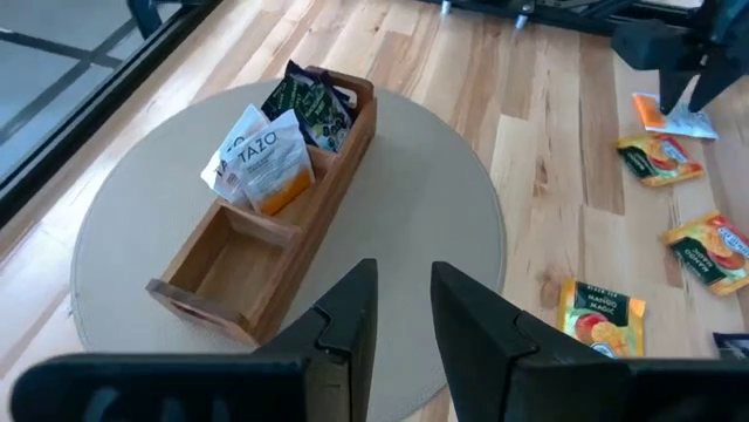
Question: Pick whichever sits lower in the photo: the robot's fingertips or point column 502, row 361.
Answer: point column 502, row 361

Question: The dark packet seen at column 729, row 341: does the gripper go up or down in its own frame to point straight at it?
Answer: down

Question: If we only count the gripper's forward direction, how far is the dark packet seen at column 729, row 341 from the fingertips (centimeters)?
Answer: 14.8 centimeters

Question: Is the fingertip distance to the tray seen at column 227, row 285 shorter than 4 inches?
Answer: no

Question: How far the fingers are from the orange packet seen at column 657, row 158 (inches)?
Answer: 16.3 inches

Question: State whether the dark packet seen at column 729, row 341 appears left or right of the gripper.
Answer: right

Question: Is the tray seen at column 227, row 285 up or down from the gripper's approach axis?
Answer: down

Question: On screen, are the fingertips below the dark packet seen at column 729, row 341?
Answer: no

